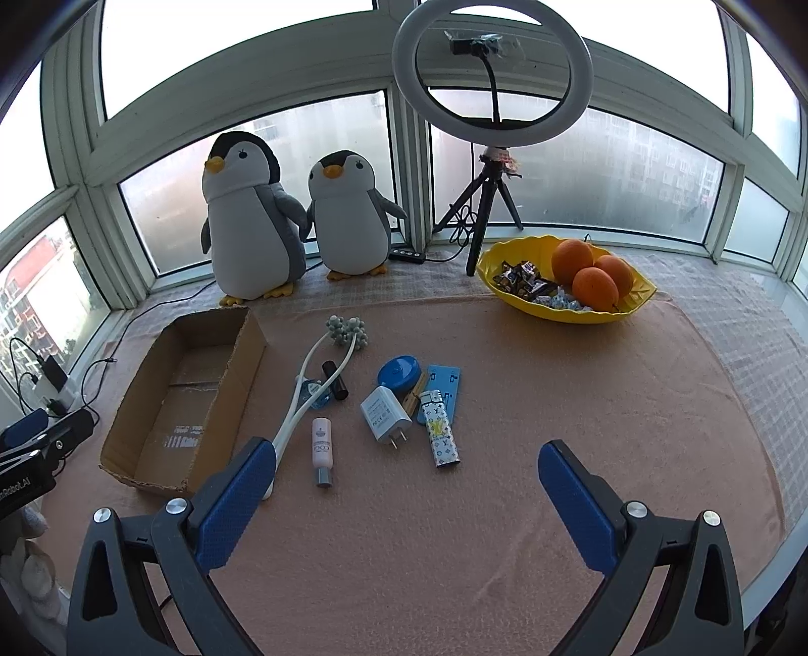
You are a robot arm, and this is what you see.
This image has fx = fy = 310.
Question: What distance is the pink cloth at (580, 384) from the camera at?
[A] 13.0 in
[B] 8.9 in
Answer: A

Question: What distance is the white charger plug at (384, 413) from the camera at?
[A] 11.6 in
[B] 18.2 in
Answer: A

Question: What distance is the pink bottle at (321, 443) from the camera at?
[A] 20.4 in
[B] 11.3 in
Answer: B

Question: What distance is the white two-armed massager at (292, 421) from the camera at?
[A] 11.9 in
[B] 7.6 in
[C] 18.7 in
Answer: A

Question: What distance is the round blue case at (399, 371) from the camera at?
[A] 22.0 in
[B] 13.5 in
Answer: B

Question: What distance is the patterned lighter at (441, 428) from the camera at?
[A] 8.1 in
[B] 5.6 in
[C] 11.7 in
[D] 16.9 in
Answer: C

